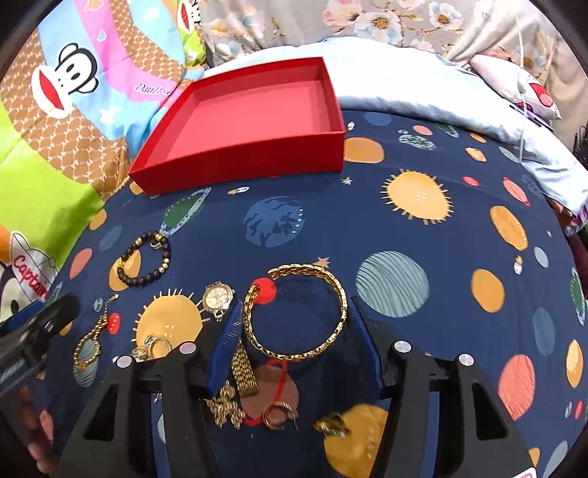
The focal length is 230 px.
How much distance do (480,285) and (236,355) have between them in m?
0.175

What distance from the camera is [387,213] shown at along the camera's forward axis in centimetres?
17.4

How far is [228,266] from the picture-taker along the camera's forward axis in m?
0.163

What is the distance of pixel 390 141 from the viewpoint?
0.244m

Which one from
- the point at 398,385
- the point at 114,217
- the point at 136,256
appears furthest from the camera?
the point at 114,217

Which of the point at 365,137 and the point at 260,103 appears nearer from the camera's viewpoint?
the point at 365,137

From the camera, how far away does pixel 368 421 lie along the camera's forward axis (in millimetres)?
92

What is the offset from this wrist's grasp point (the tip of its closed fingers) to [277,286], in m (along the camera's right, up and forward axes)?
(-0.013, 0.010, 0.020)

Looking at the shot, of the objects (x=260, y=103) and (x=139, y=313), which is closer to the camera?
(x=139, y=313)

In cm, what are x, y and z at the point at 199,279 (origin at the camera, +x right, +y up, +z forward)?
(-7.2, -2.4, 16.0)

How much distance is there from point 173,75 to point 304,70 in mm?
416

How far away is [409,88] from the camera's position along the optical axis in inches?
12.43

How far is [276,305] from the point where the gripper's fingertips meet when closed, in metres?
0.018

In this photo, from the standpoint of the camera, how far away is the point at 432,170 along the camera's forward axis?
0.204 metres

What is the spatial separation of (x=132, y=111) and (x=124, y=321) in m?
0.451

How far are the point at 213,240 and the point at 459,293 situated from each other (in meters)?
0.193

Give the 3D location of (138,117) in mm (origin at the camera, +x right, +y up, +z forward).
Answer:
(-315, 262, 321)

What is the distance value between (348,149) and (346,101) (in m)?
0.134

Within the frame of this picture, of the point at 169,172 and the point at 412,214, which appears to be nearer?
the point at 412,214

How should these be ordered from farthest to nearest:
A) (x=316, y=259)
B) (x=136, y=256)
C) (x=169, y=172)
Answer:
(x=169, y=172) → (x=136, y=256) → (x=316, y=259)

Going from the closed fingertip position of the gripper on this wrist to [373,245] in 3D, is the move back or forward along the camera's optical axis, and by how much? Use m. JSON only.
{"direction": "forward", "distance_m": 0.029}

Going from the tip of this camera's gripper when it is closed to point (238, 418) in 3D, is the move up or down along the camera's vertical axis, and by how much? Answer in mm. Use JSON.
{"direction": "down", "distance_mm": 61}

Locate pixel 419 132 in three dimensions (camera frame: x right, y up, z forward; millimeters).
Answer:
(179, 166, 263)

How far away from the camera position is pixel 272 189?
20.8 centimetres

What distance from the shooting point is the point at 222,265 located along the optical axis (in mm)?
165

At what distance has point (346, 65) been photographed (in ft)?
1.501

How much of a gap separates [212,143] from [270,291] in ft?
0.737
